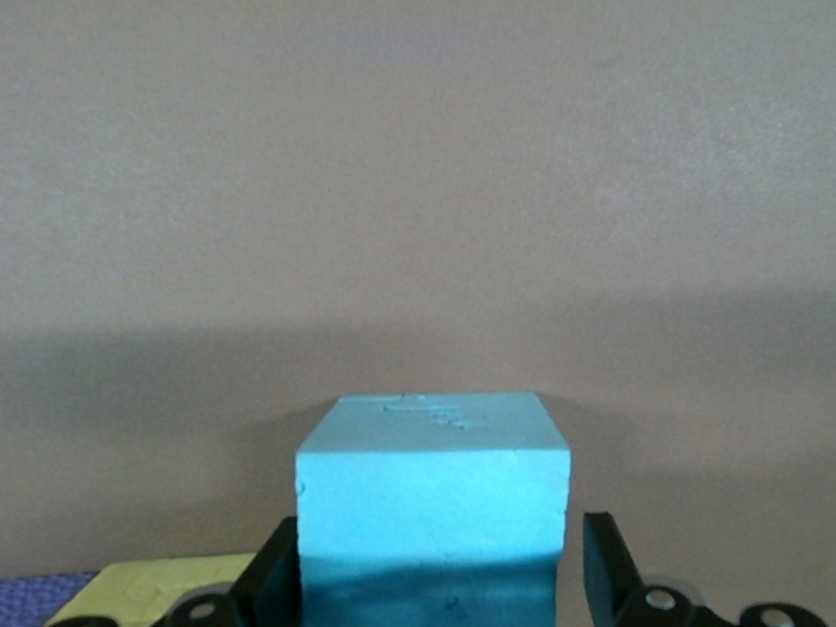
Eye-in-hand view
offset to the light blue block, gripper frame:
left by 2 millimeters, up by 25 millimeters, back by 33 millimeters
